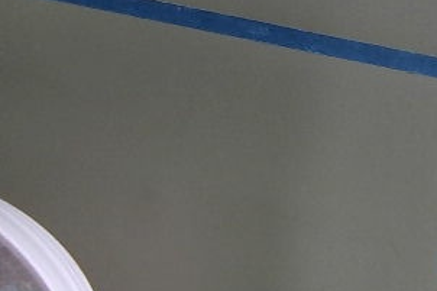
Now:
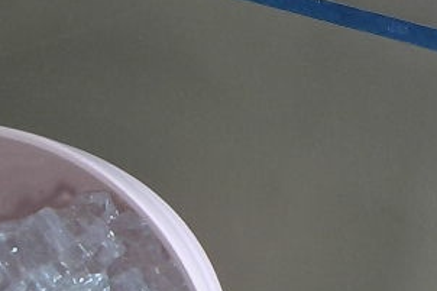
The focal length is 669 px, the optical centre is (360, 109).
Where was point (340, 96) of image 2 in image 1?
[208, 99]
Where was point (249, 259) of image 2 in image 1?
[130, 265]
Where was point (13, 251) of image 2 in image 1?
out of view
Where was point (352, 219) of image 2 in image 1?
[228, 217]
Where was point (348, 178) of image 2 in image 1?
[221, 178]
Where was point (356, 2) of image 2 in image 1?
[216, 6]
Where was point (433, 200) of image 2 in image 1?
[304, 192]
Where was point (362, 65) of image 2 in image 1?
[227, 68]
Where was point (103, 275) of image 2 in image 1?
out of view
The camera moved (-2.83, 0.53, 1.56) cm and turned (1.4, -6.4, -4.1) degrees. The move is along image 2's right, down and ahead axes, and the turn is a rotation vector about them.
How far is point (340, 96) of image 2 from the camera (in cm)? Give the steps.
In image 1: (208, 99)
Lens distortion: small
With the camera's turn undone = (208, 99) rotated by (-1.4, 6.4, 4.1) degrees = (285, 107)
Disparity in x = 285 − 340 = -55 px
Pixels from centre = 285 − 360 = -75 px
Depth = (focal length × move right − pixels from centre × move ahead) / disparity = (669 × (-2.83) − (-75) × 1.56) / (-55) = (-1893.27 − (-117)) / (-55) = -1776.27 / (-55) = 32.3 cm
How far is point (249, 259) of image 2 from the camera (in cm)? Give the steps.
In image 1: (130, 265)
Lens distortion: small
With the camera's turn undone = (130, 265) rotated by (-1.4, 6.4, 4.1) degrees = (199, 263)
Disparity in x = 199 − 249 = -50 px
Pixels from centre = 199 − 360 = -161 px
Depth = (focal length × move right − pixels from centre × move ahead) / disparity = (669 × (-2.83) − (-161) × 1.56) / (-50) = (-1893.27 − (-251.16)) / (-50) = -1642.11 / (-50) = 32.8 cm
